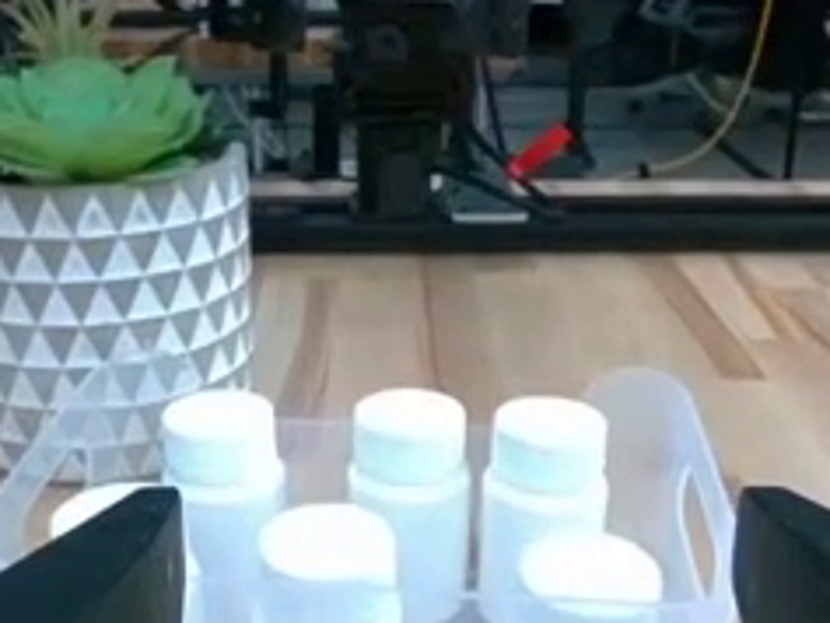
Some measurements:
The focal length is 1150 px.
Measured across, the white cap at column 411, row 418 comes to 32mm.
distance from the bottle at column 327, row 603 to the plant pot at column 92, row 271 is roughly 218mm
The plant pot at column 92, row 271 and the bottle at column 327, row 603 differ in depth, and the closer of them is the bottle.
